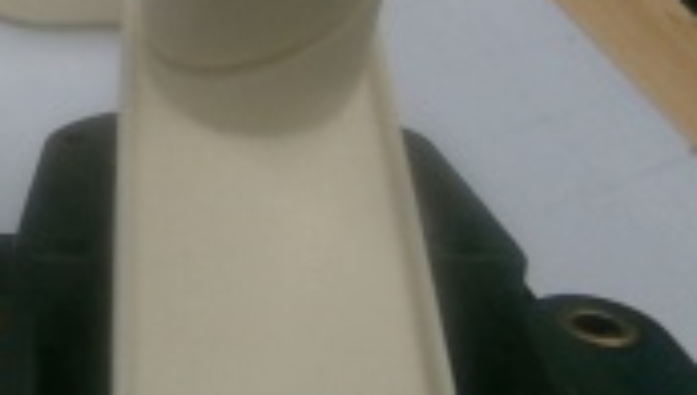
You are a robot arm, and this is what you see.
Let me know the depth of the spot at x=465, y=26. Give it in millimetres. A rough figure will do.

The photo places the spot at x=465, y=26 at a depth of 327 mm.

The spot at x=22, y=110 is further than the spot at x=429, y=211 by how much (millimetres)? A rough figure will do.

The distance from the camera to the spot at x=22, y=110 exceeds that to the spot at x=429, y=211 by 137 mm.

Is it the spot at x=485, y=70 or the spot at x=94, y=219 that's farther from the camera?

Of the spot at x=485, y=70 and the spot at x=94, y=219, the one sitting further away is the spot at x=485, y=70.

